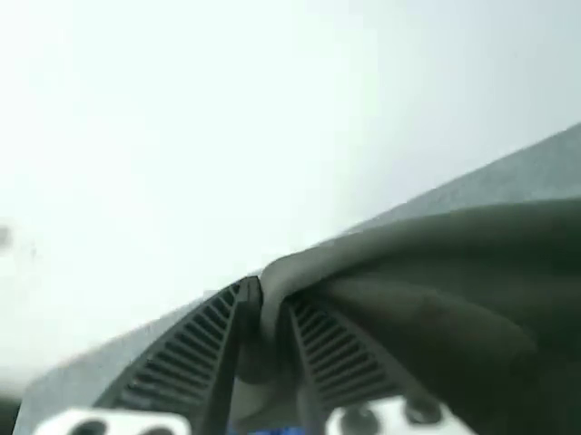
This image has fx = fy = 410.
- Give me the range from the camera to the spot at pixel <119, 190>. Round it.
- ~50 centimetres
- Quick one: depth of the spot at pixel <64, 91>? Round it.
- ~43 centimetres
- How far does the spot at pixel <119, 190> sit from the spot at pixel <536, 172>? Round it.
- ~53 centimetres
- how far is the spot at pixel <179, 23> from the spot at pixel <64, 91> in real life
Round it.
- ~14 centimetres
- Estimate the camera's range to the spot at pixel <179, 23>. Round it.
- ~42 centimetres
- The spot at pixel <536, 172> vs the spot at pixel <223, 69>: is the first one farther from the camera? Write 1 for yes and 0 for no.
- 1
